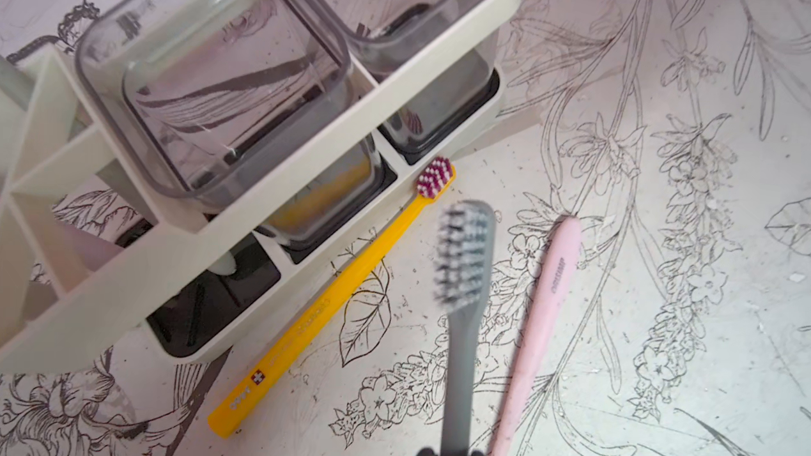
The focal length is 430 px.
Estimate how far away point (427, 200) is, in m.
0.244
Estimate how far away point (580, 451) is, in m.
0.216
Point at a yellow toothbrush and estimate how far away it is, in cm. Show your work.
Location: (324, 309)
Endpoints: (215, 431), (452, 167)
Size in the image = √((452 - 215)² + (431 - 167)²) = 355 px
Actual size ≈ 17.6 cm
Depth = focal length × actual size / size in the image = 430 × 17.6 / 355 = 21.3 cm
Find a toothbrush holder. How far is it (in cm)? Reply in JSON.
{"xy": [271, 202], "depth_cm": 15.4}
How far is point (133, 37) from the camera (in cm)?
15.6
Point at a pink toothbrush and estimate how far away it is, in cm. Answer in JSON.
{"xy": [537, 335], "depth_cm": 22.5}
